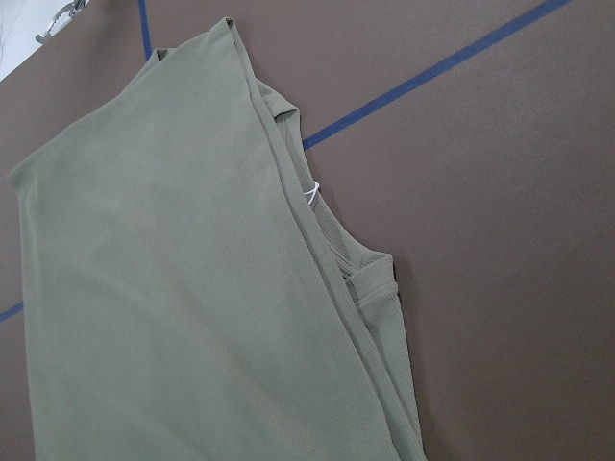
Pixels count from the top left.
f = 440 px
Q1. How far apart are the point at (494,265) and the point at (455,227) in real space, point to point, in millimetres? A rough figure will do.
A1. My estimate is 34 mm.

Q2. Could you estimate how far the point at (22,192) is from the camera, in millimetres? A rough figure will do.
A2. 546 mm, roughly.

Q3. From this vantage point, how far off is the point at (562,410), in millimetres? A rough figure will do.
A3. It's 231 mm away.

Q4. Estimate the camera's range to the point at (455,227). (in millimetres) A rough figure will do.
A4. Depth: 286 mm.

